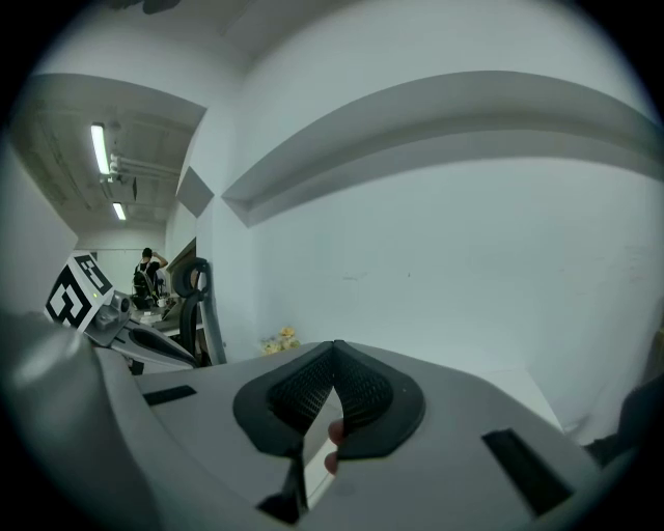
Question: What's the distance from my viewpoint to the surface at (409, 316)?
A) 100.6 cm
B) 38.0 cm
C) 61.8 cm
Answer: B) 38.0 cm

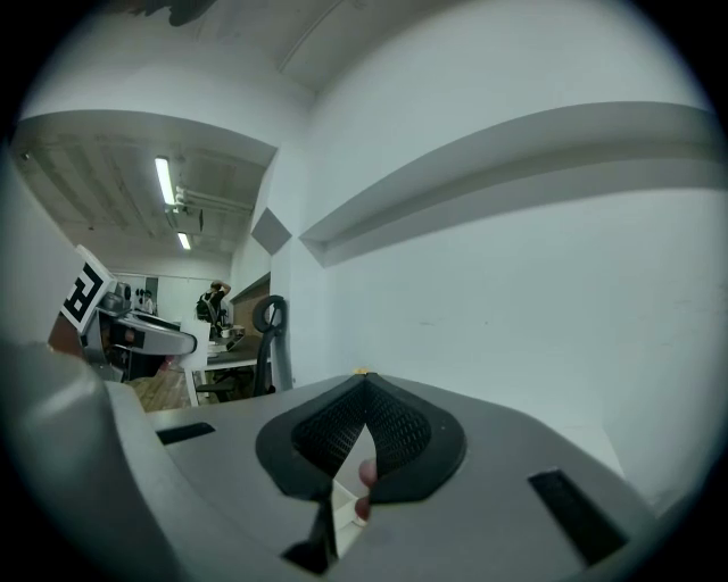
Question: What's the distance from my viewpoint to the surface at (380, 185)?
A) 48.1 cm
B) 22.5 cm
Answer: A) 48.1 cm

